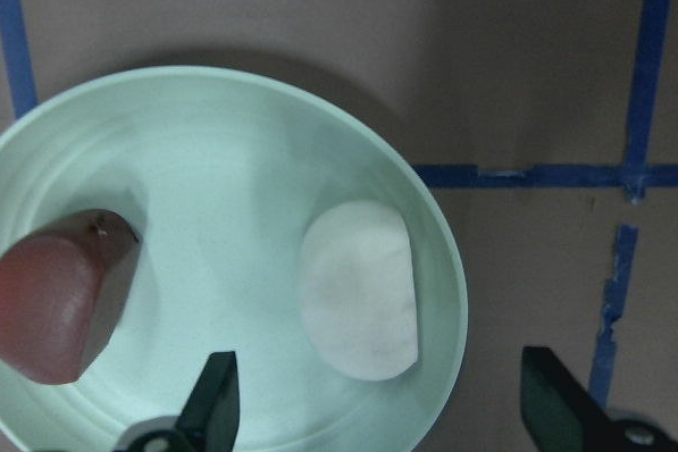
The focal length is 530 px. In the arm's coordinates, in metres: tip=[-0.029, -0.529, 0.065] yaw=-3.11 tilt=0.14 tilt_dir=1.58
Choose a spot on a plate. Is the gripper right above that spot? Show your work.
Plate: at (220, 162)
Where the gripper would land: (371, 326)
Offset right in the image ~ -0.056 m
Offset up in the image ~ 0.053 m
Image right, in the arm's axes = (cos(yaw), sin(yaw)) = (cos(-3.11), sin(-3.11)) = (-1.000, -0.032)
Image up, in the arm's axes = (-sin(yaw), cos(yaw)) = (0.032, -1.000)
Move = offset right * image right + offset up * image up = -0.056 * (-1.000, -0.032) + 0.053 * (0.032, -1.000) = (0.058, -0.051) m
Goal = tip + move = (-0.029, -0.529) + (0.058, -0.051) = (0.029, -0.580) m
Length of the move = sqrt(0.058**2 + (-0.051)**2) = 0.077 m
Lined up (within 0.02 m)? 0.077 >= 0.02, so no
